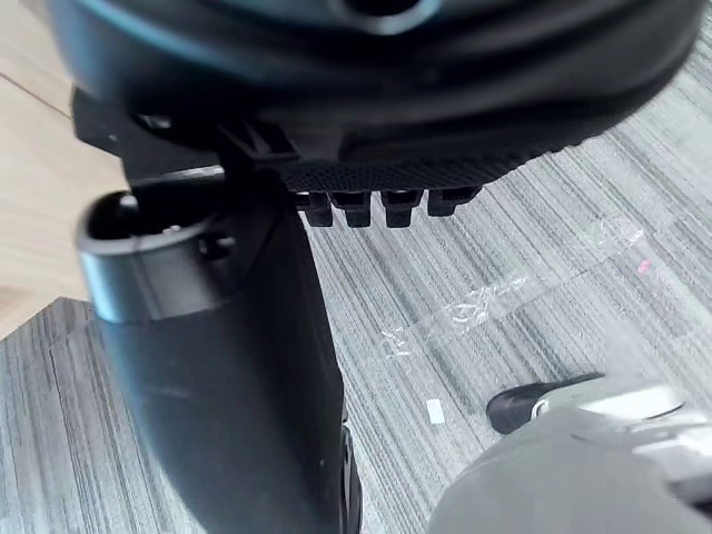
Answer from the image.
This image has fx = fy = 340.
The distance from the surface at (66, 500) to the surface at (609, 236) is 122 cm.
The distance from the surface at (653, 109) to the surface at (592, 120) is 74 cm.
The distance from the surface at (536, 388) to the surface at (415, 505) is 27 cm.
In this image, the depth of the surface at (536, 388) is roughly 51 cm.
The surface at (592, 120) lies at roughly 5 cm from the camera.
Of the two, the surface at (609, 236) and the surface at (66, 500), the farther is the surface at (66, 500).
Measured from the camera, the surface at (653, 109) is 57 cm away.
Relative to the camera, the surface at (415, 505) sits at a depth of 54 cm.
